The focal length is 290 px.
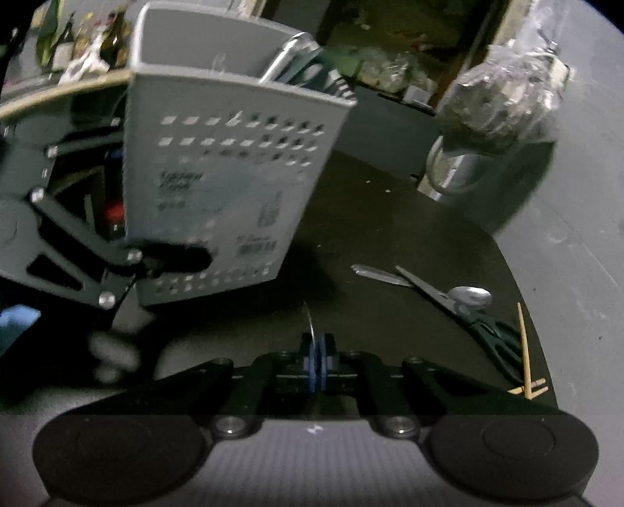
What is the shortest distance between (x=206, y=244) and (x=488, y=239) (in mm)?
553

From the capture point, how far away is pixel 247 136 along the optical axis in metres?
0.122

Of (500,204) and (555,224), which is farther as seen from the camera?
(500,204)

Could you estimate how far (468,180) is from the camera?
689 millimetres

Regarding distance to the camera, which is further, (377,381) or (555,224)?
(555,224)

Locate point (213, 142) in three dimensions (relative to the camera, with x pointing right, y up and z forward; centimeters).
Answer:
(-4.6, 5.7, 11.4)

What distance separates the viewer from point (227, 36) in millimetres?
130

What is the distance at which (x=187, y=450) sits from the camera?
44mm

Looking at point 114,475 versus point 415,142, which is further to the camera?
point 415,142

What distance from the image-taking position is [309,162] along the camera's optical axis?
0.156 meters

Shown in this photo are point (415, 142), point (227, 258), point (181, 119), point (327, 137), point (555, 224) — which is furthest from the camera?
point (415, 142)

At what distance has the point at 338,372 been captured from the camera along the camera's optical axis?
9.3cm

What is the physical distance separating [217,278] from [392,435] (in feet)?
0.502

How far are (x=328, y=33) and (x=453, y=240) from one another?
1.871 meters

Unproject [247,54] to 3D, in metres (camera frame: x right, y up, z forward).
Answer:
(-0.046, 0.141, 0.147)

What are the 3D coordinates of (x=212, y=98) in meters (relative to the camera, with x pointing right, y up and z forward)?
(-0.042, 0.070, 0.097)

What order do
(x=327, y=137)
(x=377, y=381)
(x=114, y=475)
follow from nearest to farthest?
1. (x=114, y=475)
2. (x=377, y=381)
3. (x=327, y=137)

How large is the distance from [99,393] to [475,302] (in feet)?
1.111

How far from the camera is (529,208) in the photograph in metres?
0.459

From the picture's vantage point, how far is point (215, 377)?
7.5cm

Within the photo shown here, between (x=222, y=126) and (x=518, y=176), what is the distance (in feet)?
2.209

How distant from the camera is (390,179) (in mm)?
527

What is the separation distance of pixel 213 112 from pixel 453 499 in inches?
5.55
